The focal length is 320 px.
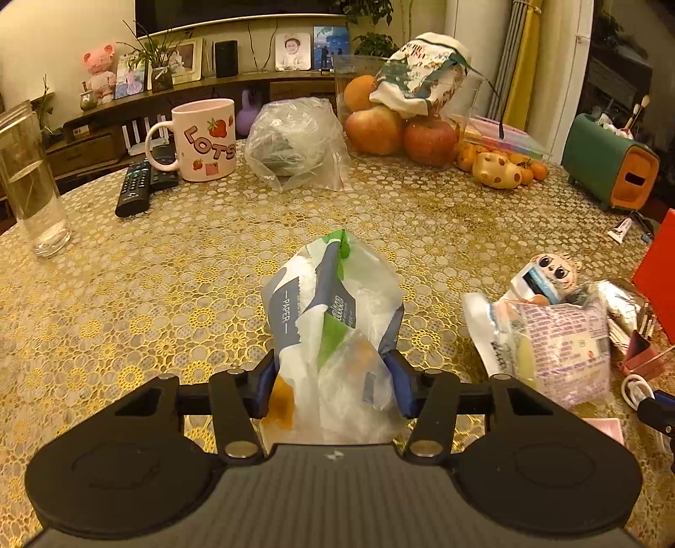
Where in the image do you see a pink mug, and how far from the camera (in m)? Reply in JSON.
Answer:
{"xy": [206, 139], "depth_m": 0.333}

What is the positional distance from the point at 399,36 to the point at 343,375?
1839mm

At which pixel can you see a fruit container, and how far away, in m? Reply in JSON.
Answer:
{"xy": [405, 122], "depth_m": 0.403}

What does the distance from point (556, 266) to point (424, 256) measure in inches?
4.92

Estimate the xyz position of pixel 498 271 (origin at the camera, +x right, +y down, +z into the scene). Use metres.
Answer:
(0.151, -0.009, 0.263)

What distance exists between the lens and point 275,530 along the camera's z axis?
3.8cm

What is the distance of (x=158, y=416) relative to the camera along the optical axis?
6.7 cm

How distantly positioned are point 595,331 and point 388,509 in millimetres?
188

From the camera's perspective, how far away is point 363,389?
0.379 feet

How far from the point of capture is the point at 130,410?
7.0 centimetres

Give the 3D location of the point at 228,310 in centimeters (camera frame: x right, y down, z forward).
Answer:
(-7.6, 2.1, 21.7)

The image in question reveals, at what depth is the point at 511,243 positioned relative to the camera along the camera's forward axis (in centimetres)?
29.9

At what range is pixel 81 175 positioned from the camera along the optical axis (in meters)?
1.252

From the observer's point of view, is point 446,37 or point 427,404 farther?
point 446,37

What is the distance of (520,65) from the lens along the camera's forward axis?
41.94 inches

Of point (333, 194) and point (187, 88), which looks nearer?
point (333, 194)

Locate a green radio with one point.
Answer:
(607,168)

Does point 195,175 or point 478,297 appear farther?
point 195,175

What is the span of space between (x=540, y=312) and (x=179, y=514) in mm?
187

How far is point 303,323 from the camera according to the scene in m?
0.115

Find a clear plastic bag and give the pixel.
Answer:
(295, 143)
